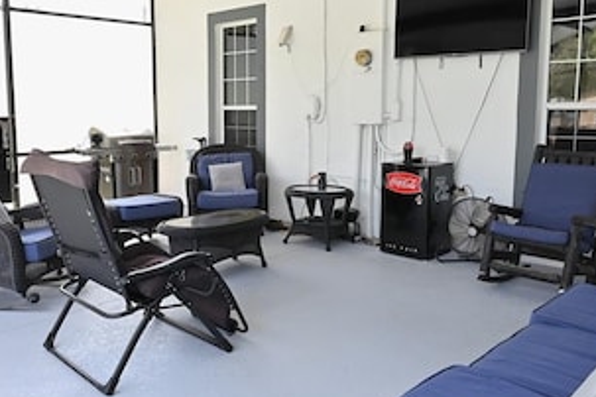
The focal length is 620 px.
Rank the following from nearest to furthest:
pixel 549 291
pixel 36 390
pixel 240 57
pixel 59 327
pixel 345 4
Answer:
pixel 36 390 → pixel 59 327 → pixel 549 291 → pixel 345 4 → pixel 240 57

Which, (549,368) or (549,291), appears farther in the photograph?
(549,291)

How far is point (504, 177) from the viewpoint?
520cm

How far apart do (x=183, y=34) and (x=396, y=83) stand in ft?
9.97

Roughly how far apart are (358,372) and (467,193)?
2679mm

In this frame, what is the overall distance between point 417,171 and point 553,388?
11.1 feet

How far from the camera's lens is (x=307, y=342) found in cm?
353

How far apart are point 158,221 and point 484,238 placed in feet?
8.97

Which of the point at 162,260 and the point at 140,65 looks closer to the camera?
the point at 162,260

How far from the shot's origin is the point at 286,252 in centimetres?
566

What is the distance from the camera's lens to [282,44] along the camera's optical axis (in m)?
6.49

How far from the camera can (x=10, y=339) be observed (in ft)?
11.6

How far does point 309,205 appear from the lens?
6095mm

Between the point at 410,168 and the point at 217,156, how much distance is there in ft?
6.92

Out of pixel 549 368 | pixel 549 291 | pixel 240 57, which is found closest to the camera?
pixel 549 368

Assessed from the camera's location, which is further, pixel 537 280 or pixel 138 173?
pixel 138 173

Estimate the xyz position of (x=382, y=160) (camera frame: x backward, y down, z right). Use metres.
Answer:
(-5.96, -0.37, 0.78)

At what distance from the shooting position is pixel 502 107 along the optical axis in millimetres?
5123

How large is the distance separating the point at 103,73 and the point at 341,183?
3436 millimetres

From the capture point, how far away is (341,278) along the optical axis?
485 cm

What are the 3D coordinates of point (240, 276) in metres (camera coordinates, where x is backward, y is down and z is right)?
(-4.88, 0.61, -0.46)

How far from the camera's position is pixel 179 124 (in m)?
7.73

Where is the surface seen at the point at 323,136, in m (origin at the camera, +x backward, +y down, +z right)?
(-6.37, -0.63, 0.24)
